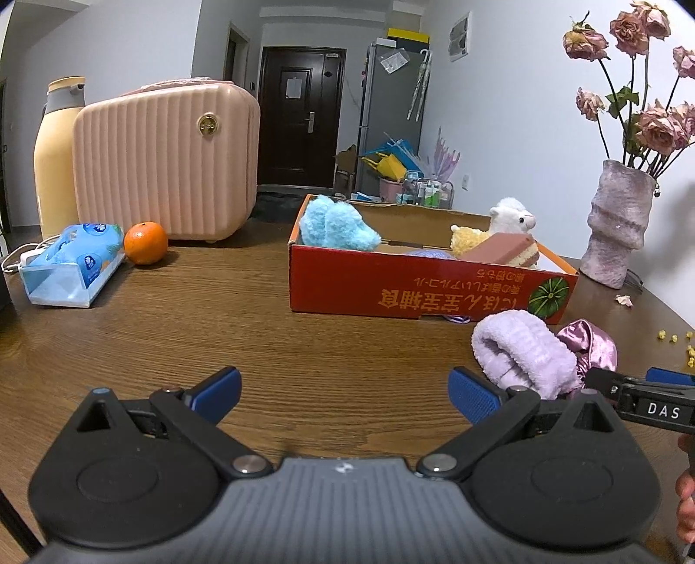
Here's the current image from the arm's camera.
[request] How wide must the gripper open to fit around the blue fluffy toy (inches)?
[reply] 1.7 inches
